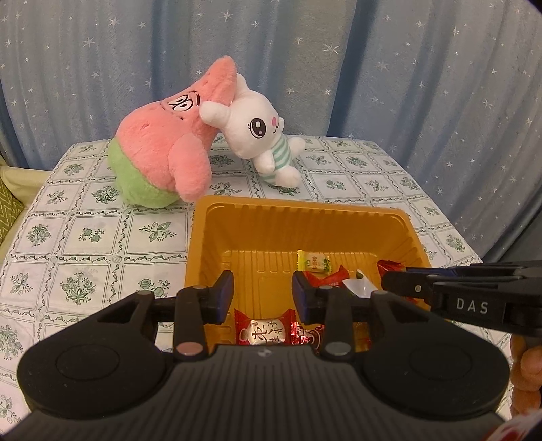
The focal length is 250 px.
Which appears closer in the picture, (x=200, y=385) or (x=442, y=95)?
(x=200, y=385)

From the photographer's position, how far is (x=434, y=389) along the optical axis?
0.037m

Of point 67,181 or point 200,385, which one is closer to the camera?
point 200,385

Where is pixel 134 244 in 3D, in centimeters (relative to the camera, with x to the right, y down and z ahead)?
(-16.6, 3.8, 29.4)

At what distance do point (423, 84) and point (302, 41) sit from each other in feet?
1.334

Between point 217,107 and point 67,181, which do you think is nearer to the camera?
point 217,107

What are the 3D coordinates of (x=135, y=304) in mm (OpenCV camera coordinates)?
(-49, 34, 83)

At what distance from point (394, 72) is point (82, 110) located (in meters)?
0.904

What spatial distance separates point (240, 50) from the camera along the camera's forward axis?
1.704ft

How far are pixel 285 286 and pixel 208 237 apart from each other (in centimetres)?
10.6

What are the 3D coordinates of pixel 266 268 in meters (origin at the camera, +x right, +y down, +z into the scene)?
(0.003, 0.064, 0.298)

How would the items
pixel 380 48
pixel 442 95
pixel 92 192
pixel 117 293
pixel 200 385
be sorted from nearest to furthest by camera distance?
pixel 200 385 → pixel 117 293 → pixel 92 192 → pixel 380 48 → pixel 442 95

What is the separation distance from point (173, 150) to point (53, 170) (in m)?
0.332

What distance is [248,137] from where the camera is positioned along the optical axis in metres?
0.332

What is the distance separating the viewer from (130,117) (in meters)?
0.288

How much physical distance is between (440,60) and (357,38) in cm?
27.4

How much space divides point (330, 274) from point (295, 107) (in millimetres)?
424

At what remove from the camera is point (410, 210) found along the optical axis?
42.8cm

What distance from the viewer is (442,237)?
15.19 inches

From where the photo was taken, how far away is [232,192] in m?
0.394

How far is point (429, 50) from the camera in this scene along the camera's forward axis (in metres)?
0.486

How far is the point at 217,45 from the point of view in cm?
49.8

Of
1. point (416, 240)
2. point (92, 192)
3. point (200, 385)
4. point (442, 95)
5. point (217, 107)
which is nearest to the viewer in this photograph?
point (200, 385)
